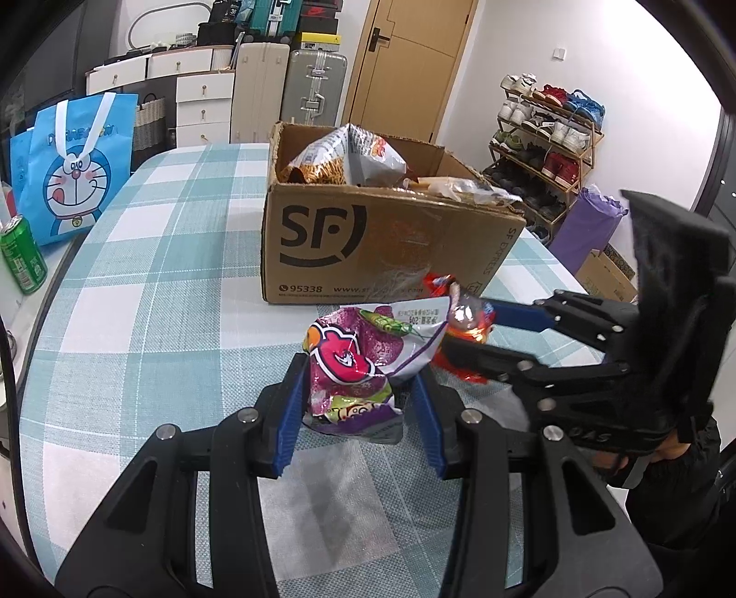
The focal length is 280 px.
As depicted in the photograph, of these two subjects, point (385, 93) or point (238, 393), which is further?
point (385, 93)

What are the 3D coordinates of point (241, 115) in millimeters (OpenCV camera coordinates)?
(-860, -1261, 1640)

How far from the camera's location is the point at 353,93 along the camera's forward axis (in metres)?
2.18

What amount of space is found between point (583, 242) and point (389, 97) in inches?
83.76

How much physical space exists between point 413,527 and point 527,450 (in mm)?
140

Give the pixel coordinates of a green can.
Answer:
(21, 255)

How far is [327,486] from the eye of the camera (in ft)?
0.51

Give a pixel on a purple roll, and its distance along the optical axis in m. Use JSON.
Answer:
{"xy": [584, 230], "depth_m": 1.280}

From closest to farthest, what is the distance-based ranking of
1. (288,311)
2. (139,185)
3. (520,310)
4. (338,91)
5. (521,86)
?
(520,310) < (288,311) < (139,185) < (521,86) < (338,91)

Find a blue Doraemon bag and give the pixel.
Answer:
(74,170)

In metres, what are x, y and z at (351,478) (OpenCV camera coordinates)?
(-0.006, 0.128, 0.162)

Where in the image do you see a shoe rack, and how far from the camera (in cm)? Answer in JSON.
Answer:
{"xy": [548, 134], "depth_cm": 132.9}

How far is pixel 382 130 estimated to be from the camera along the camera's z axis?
252.5cm

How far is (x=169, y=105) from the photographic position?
145.6 cm

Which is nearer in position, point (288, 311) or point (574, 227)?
point (288, 311)

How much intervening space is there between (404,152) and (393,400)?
0.34m

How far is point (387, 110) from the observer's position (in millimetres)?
2369

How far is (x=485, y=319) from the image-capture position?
17.9cm

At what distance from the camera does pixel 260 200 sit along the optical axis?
396mm

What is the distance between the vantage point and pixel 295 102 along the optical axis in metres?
1.69

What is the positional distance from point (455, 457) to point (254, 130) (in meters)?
2.25

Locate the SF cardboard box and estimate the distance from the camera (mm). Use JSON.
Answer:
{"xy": [368, 244], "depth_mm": 214}

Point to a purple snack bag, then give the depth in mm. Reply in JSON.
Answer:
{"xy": [364, 364], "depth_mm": 108}
